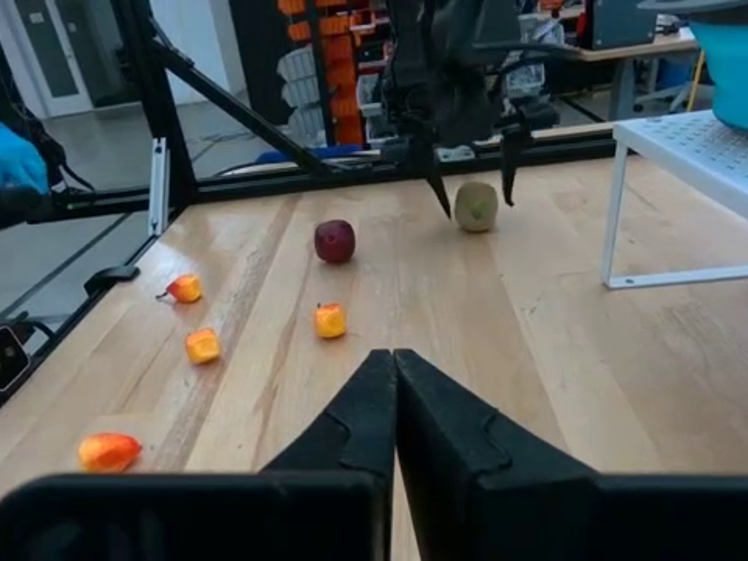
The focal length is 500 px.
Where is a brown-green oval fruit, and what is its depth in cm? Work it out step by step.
Position in the image: (474, 195)
Edge pixels: (476, 183), (476, 231)
Size in pixels = 231 - 183 = 48 px
Real size: about 5.2 cm
Depth = focal length * real size / size in pixels = 500 * 5.2 / 48 = 54.2 cm
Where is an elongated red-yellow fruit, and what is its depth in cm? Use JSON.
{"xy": [108, 449], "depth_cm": 31.6}
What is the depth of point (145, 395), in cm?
39.1
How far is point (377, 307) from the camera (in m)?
0.452
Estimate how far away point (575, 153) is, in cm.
71.2
